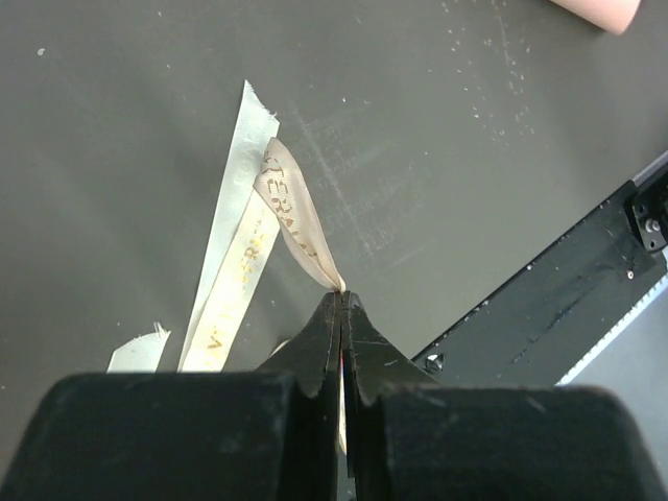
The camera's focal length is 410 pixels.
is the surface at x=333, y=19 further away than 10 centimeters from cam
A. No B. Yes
B
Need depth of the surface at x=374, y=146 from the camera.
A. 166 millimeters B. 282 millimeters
B
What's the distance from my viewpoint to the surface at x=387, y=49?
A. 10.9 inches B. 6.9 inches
A
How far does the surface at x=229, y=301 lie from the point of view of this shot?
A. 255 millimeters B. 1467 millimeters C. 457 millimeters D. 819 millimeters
A
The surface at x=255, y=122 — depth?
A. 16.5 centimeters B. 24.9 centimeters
B
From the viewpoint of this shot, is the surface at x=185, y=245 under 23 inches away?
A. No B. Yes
B
